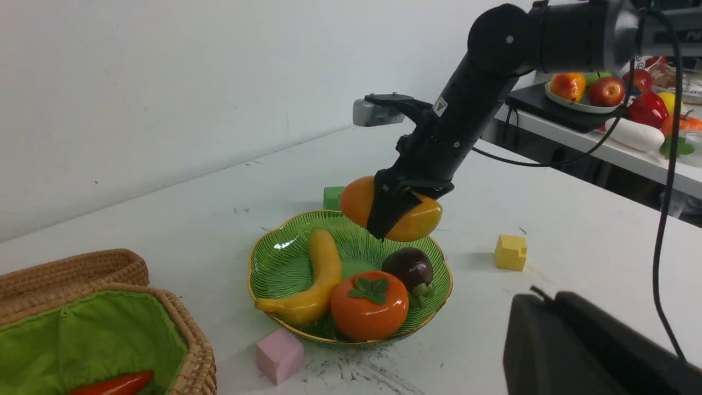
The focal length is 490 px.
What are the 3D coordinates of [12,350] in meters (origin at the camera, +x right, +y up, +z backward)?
(-0.282, -0.121, -0.408)

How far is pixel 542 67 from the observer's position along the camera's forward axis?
0.426 meters

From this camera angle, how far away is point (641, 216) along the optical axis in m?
0.787

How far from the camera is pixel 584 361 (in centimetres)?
8.5

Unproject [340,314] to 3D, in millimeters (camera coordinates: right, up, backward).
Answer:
(-15, -115, -515)

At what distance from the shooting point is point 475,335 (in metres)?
0.561

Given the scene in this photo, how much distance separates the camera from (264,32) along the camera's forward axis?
80.9 centimetres

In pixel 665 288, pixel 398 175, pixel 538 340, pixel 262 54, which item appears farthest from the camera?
pixel 262 54

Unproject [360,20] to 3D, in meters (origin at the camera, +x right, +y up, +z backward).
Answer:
(0.009, 0.342, -0.929)

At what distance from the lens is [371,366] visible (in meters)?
0.518

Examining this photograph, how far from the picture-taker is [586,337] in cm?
9.4

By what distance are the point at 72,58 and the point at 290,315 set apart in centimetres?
44.4

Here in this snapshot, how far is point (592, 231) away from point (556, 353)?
0.732 metres

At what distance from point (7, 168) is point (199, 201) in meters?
0.249

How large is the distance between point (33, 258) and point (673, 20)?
2.406ft

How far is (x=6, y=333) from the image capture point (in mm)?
400

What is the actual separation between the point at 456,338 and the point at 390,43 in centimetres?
66.3

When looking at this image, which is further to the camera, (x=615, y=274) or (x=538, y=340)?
(x=615, y=274)

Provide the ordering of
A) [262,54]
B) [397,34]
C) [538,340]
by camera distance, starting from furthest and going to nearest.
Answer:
[397,34]
[262,54]
[538,340]

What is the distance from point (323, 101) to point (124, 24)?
1.287 ft

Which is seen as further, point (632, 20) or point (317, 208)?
point (317, 208)

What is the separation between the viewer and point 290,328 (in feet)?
1.666

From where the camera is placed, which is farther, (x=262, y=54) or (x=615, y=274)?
(x=262, y=54)
